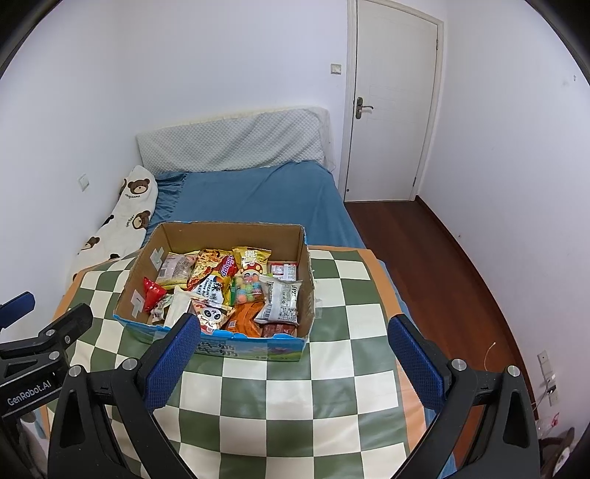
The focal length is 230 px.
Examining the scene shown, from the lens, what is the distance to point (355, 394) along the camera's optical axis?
0.320 metres

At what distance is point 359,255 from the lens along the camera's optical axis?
59.4 cm

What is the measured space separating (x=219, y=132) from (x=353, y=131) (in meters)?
1.037

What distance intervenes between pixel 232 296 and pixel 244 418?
224 millimetres

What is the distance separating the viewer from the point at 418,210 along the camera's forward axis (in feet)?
6.643

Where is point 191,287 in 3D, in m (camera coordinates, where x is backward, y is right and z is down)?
(-0.410, -0.200, 0.074)

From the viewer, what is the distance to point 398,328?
0.099 metres

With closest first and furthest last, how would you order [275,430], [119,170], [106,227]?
[275,430] < [106,227] < [119,170]

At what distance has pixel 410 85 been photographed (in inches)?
51.40

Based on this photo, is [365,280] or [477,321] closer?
[365,280]

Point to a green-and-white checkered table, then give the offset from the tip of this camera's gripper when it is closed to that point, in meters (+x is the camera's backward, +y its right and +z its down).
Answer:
[295, 390], offset (-0.197, 0.002, 0.198)

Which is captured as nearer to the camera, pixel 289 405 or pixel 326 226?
pixel 289 405

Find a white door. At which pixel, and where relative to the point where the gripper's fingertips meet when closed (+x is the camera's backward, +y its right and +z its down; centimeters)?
(390, 103), offset (-130.2, 77.9, -121.1)

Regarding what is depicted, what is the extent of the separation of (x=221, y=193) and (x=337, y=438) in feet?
4.461

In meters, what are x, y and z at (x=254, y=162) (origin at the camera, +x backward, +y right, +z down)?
(-1.594, -0.287, -0.646)

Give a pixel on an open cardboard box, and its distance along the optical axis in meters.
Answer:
[229, 230], 0.458 meters

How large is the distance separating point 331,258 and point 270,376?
0.315m

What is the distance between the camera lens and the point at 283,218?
3.796ft

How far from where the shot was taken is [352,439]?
10.31 inches

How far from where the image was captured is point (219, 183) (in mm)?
1431
